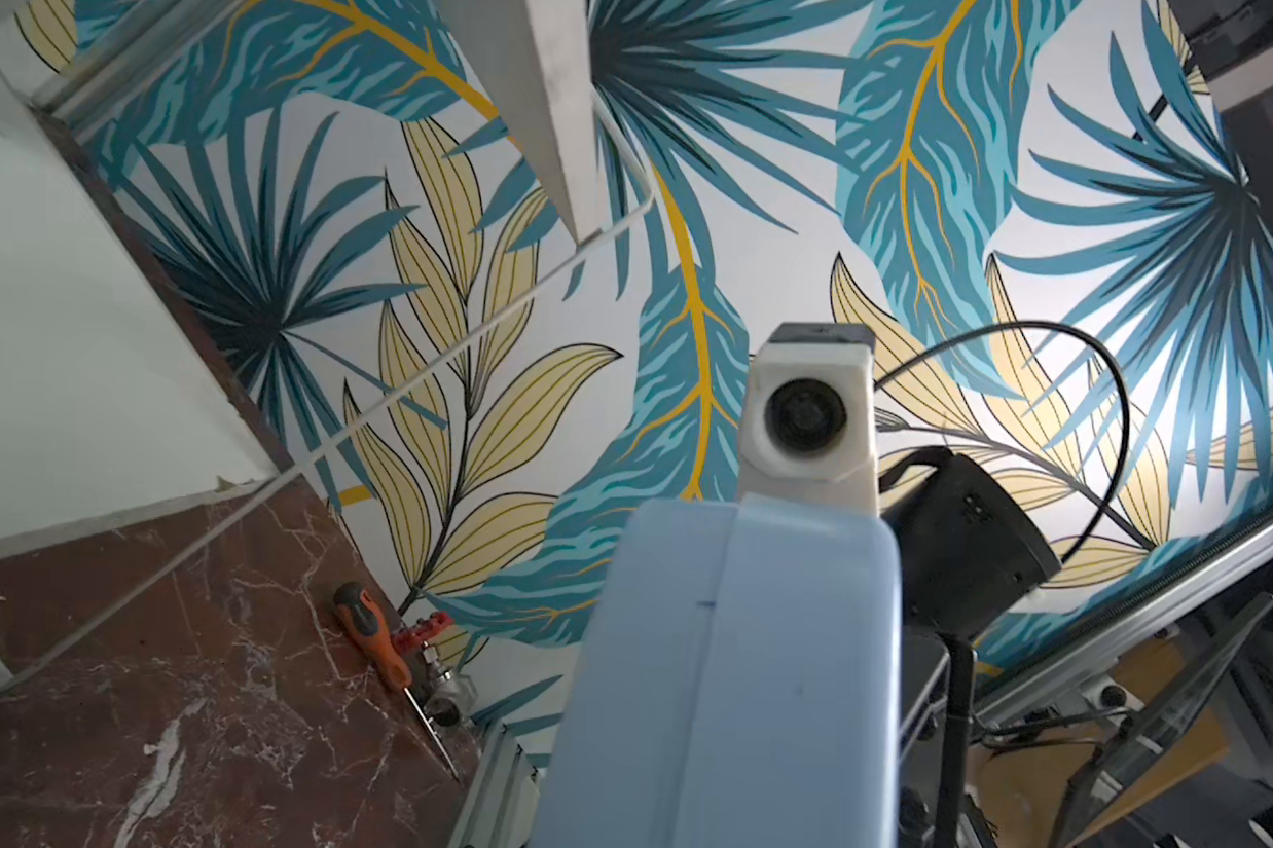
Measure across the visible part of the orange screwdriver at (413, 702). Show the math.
Actual size ≈ 20.0 cm
Endpoints: (340, 587), (460, 775)
Size in the image = sqrt((460 - 340)^2 + (775 - 587)^2) = 223 px
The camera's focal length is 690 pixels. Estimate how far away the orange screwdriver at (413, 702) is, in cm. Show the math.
Depth = focal length * actual size / size in the image = 690 * 20.0 / 223 = 61.9 cm
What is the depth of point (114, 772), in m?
0.346
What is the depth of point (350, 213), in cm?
71.1
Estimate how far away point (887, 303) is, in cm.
70.8
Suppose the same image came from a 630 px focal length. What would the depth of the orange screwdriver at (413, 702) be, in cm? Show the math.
Depth = focal length * actual size / size in the image = 630 * 20.0 / 223 = 56.5 cm
